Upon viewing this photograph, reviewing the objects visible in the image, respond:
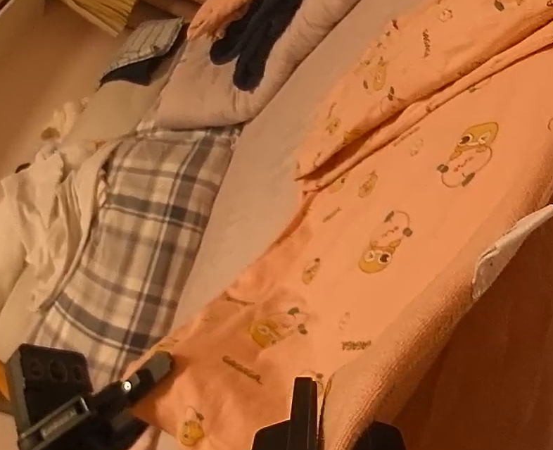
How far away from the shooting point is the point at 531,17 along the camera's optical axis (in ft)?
0.559

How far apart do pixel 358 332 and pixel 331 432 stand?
0.130m

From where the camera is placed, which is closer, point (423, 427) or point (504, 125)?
point (423, 427)

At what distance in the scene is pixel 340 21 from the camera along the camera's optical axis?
58.5cm

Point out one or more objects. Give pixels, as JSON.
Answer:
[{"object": "white care tag", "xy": [514, 246]}]

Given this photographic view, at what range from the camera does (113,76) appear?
1.225 metres

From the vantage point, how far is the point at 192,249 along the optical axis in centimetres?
79.4

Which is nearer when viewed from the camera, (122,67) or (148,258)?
(148,258)

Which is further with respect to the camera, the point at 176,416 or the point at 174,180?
the point at 174,180

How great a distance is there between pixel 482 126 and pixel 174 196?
2.267 feet

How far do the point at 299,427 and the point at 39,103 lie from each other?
1.491 meters

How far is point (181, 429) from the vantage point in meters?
0.216

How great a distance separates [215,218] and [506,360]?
0.665 m

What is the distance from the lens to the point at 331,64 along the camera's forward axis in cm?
53.1

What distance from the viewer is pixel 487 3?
8.52 inches

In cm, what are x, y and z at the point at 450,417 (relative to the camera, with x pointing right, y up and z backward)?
(6.3, -7.0, -13.8)

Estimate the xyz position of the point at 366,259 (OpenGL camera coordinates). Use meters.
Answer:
(0.050, -0.019, -0.237)

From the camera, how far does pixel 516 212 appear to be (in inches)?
4.19
